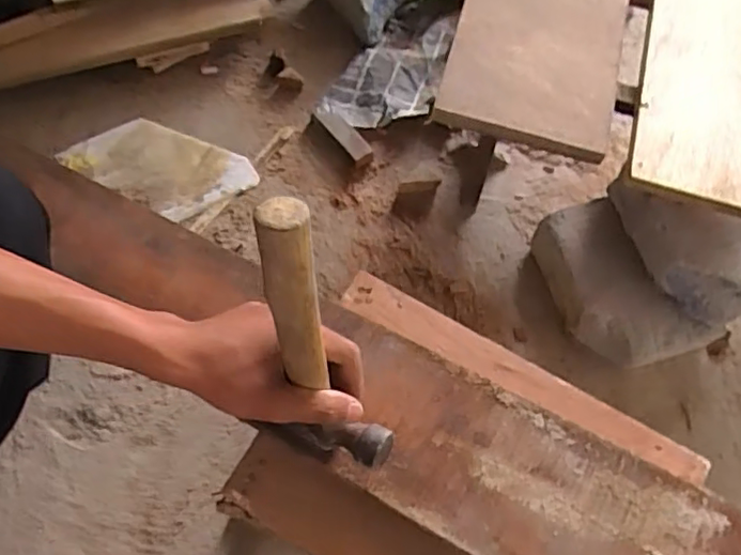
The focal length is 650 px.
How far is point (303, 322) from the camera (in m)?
0.383
